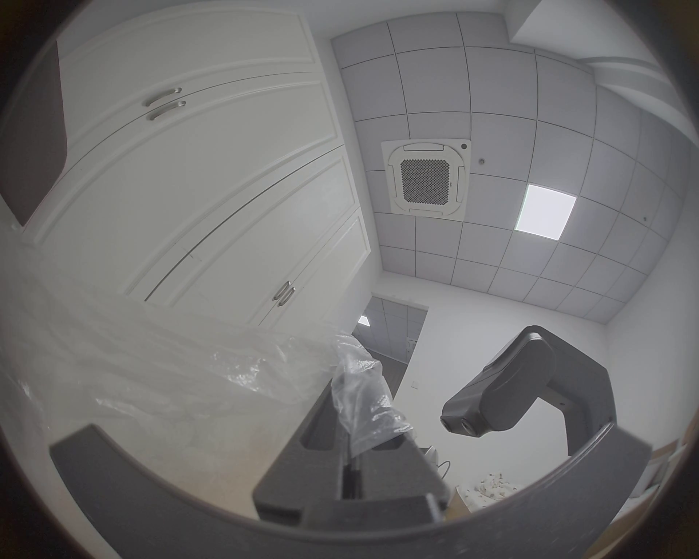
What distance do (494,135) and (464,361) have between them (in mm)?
2439

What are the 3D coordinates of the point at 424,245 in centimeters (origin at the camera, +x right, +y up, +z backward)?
(102.2, 47.3, -246.4)

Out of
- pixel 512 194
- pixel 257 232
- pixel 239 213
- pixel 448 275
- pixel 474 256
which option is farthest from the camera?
pixel 448 275

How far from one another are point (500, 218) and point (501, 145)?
0.758 metres

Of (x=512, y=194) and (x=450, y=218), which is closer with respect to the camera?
(x=512, y=194)

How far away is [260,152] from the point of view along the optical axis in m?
0.540

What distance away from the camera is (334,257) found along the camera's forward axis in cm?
106.3

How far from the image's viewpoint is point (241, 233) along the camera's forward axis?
57.4cm

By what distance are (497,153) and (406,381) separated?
102.58 inches

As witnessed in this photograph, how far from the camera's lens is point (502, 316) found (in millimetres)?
2160

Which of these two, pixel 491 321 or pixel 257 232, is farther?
pixel 491 321

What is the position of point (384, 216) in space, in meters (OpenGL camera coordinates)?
(0.468, 0.862, -2.444)

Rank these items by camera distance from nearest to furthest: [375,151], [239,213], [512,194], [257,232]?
[239,213]
[257,232]
[512,194]
[375,151]

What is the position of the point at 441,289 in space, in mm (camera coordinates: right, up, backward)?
(1424, -139, -2767)

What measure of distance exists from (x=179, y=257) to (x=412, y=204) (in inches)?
86.22

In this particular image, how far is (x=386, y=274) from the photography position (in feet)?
10.759

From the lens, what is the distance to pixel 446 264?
2.494m

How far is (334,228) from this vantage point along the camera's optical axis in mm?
1001

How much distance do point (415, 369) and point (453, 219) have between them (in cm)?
185.9

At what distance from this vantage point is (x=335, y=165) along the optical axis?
878 mm

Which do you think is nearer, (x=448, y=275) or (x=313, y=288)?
(x=313, y=288)

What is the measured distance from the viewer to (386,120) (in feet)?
4.918

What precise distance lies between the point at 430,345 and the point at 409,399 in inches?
28.74
